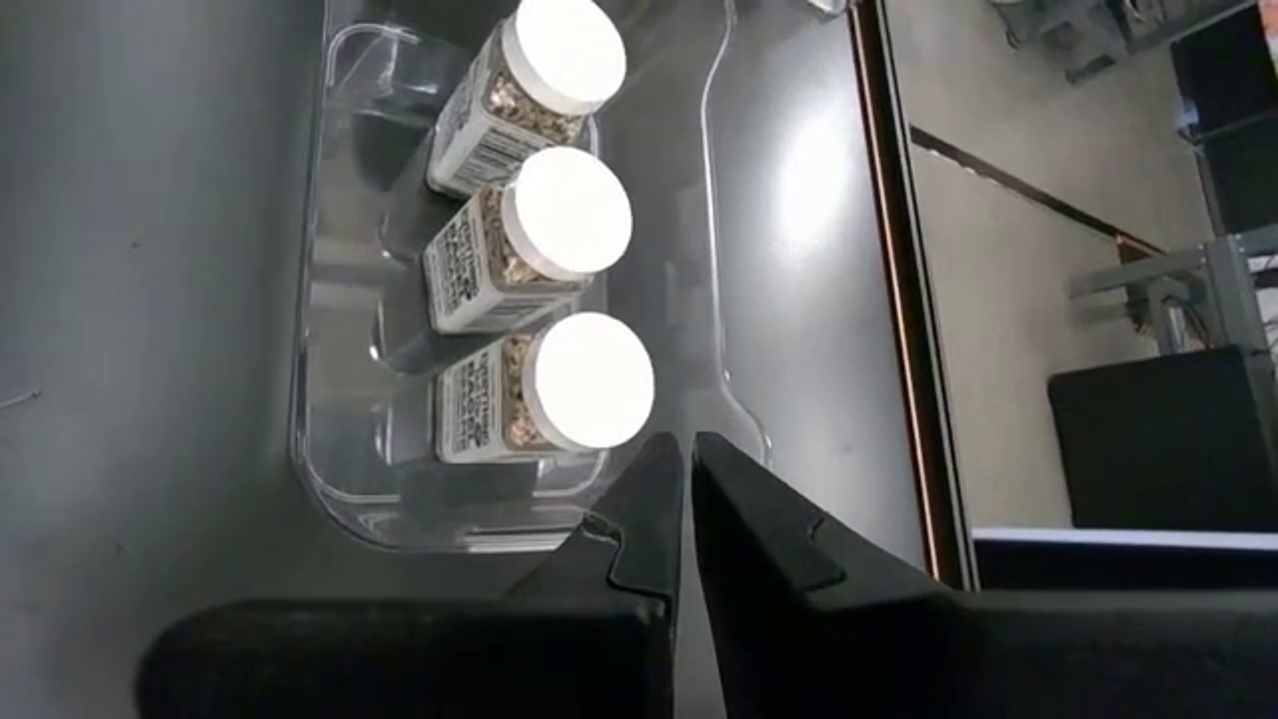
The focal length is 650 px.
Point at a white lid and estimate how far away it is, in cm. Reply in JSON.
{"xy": [562, 38], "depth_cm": 23.8}
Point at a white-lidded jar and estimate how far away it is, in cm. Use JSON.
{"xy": [548, 396], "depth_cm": 20.6}
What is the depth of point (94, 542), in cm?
22.0
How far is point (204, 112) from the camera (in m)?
0.267
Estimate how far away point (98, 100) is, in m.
0.247
